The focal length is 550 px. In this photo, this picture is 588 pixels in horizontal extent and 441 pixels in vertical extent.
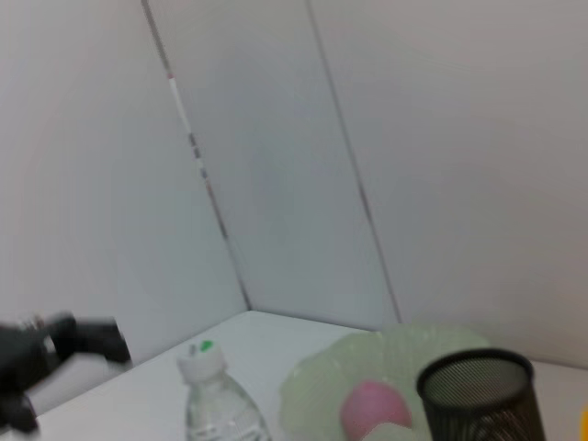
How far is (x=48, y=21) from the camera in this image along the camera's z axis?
2.880 ft

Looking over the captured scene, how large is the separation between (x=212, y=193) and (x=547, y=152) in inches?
25.50

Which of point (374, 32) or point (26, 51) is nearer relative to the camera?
point (374, 32)

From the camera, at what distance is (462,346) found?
620 millimetres

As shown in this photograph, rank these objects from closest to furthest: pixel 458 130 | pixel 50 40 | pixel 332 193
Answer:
pixel 458 130 < pixel 332 193 < pixel 50 40

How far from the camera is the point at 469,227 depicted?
1.994 ft

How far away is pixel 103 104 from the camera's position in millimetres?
925

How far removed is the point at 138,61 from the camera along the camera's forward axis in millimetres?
955

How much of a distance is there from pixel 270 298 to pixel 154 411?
308mm

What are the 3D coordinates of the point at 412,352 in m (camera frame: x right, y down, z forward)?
(0.129, 0.150, 0.641)

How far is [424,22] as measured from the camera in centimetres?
56.1

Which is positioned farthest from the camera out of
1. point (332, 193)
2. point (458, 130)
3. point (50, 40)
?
point (50, 40)

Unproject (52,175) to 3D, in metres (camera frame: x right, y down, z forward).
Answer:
(-0.390, -0.074, 0.885)

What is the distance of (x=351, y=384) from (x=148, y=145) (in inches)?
22.21

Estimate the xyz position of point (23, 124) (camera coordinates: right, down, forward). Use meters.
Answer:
(-0.424, -0.149, 0.861)

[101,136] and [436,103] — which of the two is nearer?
[436,103]

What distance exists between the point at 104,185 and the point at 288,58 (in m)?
0.397

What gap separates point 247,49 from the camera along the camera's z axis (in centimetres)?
79.5

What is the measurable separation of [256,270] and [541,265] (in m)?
0.554

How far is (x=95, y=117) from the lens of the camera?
918mm

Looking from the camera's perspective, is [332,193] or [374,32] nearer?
[374,32]

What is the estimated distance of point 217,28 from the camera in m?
0.833

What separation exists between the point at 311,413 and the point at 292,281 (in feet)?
1.230
